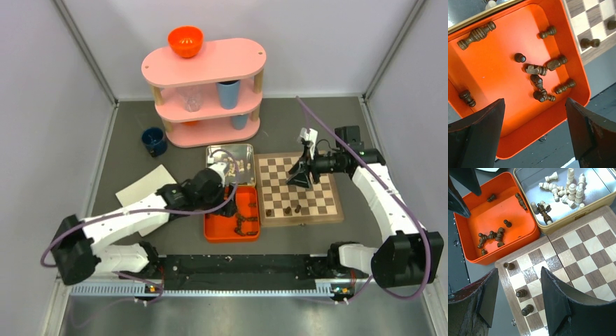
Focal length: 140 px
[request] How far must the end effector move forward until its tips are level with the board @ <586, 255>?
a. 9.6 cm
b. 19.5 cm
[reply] a
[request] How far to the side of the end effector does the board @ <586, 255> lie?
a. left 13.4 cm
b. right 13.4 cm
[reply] b
